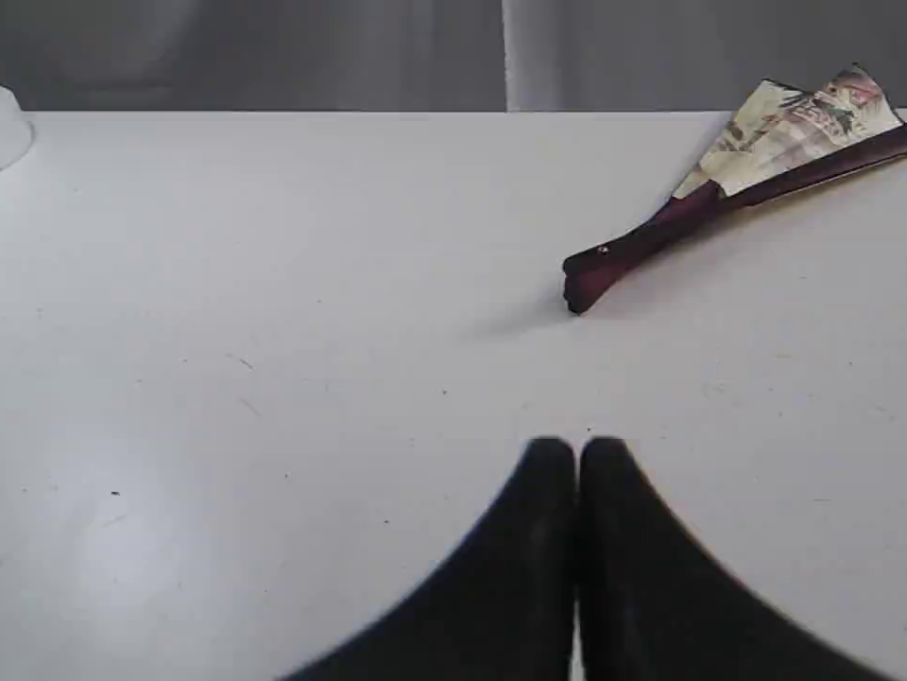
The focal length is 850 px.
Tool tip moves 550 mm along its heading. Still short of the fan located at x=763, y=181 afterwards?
No.
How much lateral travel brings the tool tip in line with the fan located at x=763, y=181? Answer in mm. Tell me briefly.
About 121 mm right, I think.
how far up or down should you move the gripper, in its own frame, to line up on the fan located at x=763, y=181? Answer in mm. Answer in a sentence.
The gripper should go 45 mm down.
